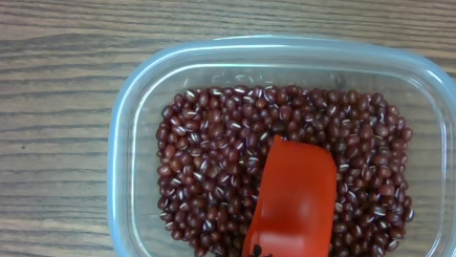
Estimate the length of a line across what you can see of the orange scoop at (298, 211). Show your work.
True size: about 3.2 cm
Endpoints: (258, 201), (331, 220)
Apparent size = sqrt((331 - 258)^2 + (220 - 201)^2) = 75 px
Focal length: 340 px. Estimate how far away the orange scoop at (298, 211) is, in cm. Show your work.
Distance from the camera = focal length * true size / apparent size = 340 * 3.2 / 75 = 14.5 cm
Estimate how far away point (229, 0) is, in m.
0.22
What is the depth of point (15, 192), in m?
0.21
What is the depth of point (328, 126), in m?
0.18
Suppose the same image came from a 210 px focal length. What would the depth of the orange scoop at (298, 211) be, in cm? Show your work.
Distance from the camera = focal length * true size / apparent size = 210 * 3.2 / 75 = 9.0 cm
